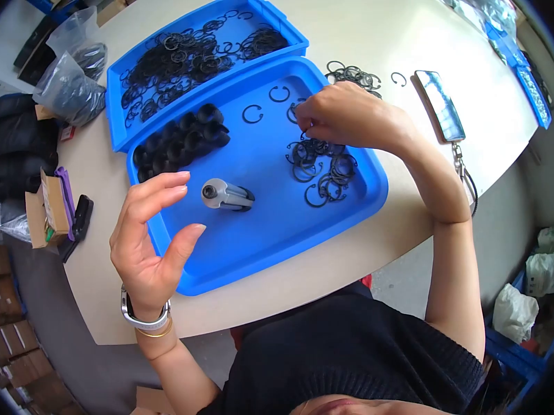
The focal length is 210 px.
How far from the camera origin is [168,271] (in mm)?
155

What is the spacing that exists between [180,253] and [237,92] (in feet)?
1.009

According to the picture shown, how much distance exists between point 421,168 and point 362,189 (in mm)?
129

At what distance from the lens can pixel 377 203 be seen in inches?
11.24

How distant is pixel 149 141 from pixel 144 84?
0.597ft

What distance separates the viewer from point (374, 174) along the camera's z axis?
0.958ft

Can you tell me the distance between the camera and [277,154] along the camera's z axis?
328mm

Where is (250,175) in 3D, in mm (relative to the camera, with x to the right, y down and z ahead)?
(-43, -51, 334)

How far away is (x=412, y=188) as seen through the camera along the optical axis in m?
0.309

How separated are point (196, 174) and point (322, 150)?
20.8 centimetres

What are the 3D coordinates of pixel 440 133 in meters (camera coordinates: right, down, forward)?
(0.323, -0.140, 0.304)

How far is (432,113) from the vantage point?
0.304 m

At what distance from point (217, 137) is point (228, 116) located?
0.163ft

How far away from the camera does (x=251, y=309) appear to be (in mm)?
330

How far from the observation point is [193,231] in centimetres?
15.9

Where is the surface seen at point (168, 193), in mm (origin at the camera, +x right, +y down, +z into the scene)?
(-78, -10, 138)

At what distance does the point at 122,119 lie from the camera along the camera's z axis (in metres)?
0.347

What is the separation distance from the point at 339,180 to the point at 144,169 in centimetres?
32.8
